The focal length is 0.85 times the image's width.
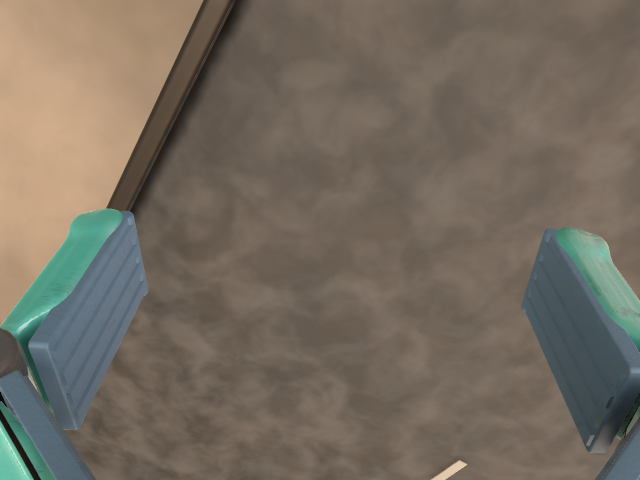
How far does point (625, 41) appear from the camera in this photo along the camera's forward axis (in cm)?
33.9

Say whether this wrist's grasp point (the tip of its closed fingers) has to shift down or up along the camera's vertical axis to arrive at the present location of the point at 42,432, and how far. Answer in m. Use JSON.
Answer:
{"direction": "down", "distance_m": 0.023}

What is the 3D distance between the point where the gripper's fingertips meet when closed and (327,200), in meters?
0.29

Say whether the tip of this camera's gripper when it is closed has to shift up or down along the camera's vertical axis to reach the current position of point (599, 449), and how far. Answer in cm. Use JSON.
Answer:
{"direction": "down", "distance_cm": 3.6}

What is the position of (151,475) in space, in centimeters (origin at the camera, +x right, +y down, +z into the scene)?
(-20.6, 28.9, 67.1)

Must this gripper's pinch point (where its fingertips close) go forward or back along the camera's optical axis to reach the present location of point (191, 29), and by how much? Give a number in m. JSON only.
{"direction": "forward", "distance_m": 0.210}

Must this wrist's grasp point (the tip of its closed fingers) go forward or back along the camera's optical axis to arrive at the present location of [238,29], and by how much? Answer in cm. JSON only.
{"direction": "forward", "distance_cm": 22.3}

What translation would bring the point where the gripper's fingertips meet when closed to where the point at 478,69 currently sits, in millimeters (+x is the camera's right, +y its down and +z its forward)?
(100, -116, 221)

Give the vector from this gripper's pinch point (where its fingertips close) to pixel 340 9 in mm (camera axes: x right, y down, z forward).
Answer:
(9, -150, 209)

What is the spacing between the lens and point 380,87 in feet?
1.22

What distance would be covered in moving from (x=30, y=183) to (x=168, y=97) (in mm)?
1200

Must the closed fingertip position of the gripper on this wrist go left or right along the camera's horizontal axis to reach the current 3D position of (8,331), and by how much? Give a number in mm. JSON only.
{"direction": "left", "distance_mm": 58}

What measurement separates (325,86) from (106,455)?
1.732 feet

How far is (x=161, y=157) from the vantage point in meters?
0.42

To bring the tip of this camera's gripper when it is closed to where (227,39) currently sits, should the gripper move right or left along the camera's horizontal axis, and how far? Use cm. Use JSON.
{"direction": "left", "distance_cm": 6.6}

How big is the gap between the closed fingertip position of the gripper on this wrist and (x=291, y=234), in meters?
0.31

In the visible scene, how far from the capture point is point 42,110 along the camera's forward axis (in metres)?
1.27

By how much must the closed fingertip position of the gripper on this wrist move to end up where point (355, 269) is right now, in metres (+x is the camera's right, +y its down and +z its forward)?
(0.026, 0.020, 0.324)

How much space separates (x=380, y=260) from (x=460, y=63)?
16.8 centimetres

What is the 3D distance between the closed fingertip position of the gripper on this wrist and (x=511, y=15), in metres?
0.27
